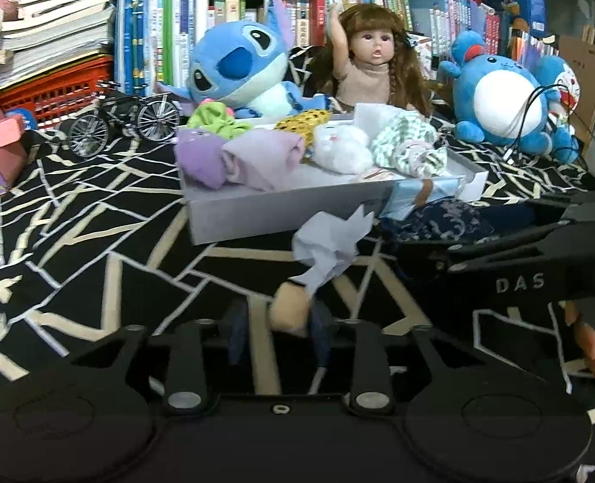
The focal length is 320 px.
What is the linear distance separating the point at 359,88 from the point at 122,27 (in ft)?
1.26

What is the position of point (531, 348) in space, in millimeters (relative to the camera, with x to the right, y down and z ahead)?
(144, 66, 150)

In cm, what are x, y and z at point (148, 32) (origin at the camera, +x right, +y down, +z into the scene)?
(-22.4, -31.9, 37.4)

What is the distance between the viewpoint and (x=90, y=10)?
0.29 m

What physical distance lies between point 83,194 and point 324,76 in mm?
410

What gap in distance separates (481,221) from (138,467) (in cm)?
24.6

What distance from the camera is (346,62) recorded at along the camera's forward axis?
1.443 ft

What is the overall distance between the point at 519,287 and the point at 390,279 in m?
0.10

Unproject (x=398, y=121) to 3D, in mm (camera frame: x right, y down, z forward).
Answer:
(108, -127, 312)

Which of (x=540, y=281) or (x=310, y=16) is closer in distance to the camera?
(x=540, y=281)

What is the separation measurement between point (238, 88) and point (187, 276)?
11.22 inches

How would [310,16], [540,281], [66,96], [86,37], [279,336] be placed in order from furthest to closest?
[310,16] → [66,96] → [86,37] → [279,336] → [540,281]

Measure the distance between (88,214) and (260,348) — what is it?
0.674 feet

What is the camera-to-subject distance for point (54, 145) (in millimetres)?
368

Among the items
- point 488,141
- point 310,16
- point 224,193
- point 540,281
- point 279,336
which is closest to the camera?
point 540,281

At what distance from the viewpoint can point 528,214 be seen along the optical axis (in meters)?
0.19

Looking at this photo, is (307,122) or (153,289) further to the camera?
(307,122)

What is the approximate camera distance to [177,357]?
0.244ft

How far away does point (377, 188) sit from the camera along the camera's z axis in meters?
0.24

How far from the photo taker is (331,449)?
4.8 centimetres

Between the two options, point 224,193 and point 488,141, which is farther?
point 488,141

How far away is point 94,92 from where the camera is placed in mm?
364

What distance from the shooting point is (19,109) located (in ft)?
1.06
